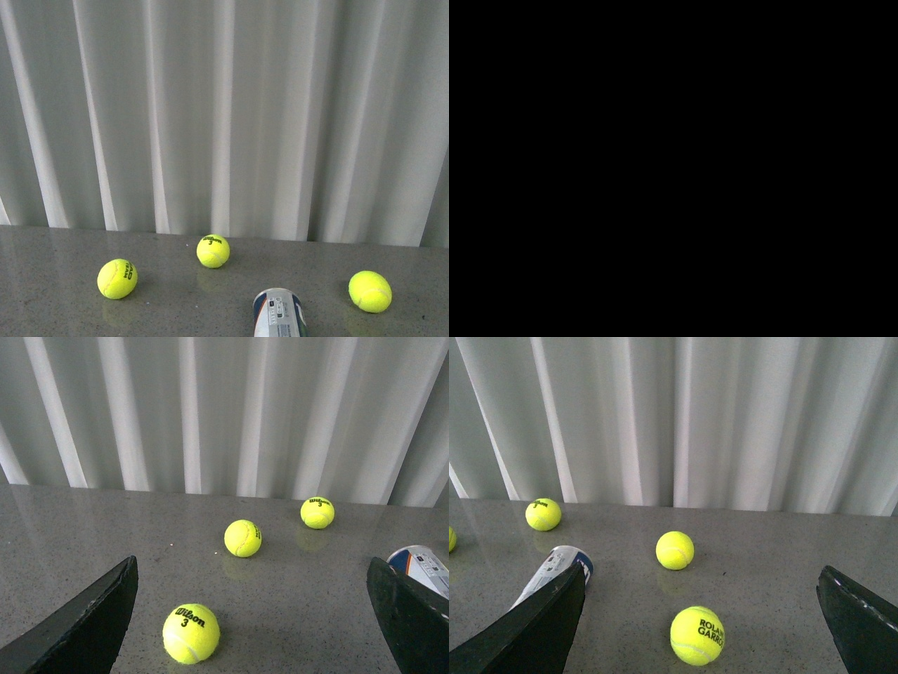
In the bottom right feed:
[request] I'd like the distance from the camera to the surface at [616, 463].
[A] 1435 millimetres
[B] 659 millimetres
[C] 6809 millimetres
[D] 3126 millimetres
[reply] B
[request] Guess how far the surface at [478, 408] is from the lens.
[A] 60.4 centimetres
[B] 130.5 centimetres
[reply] A
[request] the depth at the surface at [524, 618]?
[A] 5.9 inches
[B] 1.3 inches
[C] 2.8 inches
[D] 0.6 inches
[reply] C
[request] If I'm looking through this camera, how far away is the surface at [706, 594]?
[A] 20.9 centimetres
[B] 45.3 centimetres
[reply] B
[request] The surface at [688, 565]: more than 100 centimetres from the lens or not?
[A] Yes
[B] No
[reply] B
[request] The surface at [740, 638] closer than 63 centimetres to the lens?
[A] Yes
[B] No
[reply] A
